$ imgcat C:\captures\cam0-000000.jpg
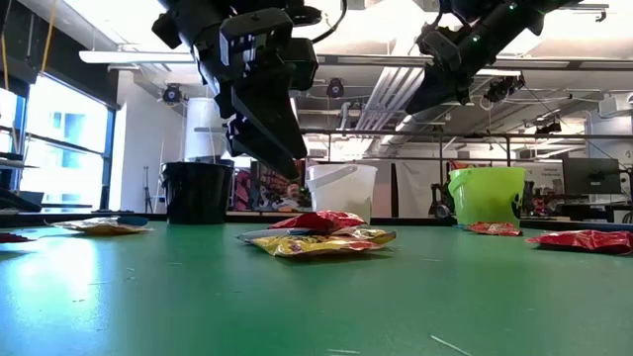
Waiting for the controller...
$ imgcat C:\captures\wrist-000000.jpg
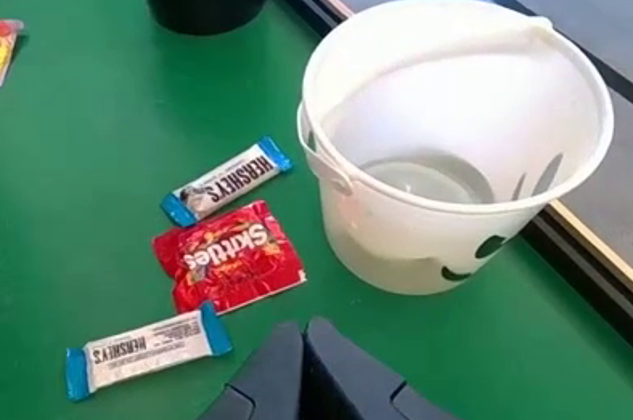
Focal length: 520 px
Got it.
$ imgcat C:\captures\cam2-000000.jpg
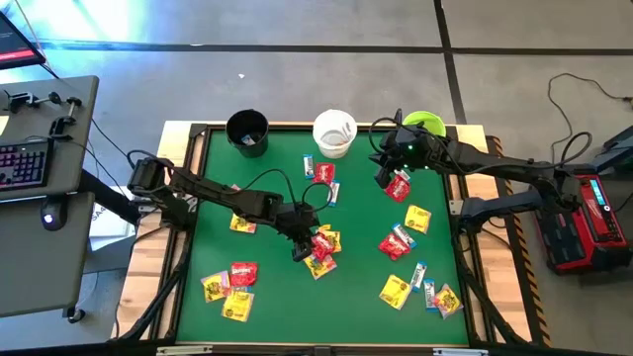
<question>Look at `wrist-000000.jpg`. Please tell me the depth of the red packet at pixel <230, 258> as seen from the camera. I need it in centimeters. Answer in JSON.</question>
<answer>{"result_cm": 33.4}</answer>
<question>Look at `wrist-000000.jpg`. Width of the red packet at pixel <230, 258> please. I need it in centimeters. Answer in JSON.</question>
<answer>{"result_cm": 7.9}</answer>
